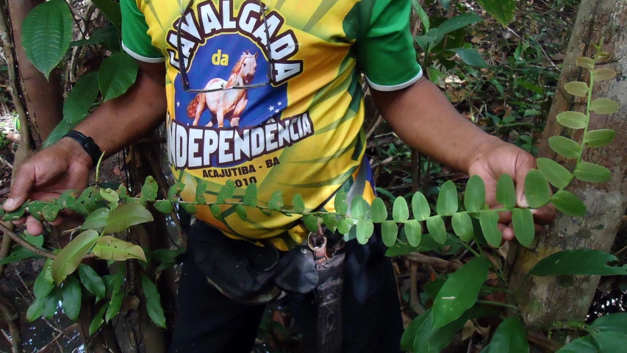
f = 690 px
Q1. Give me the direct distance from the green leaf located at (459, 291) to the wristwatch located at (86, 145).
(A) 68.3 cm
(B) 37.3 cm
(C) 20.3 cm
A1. (A) 68.3 cm

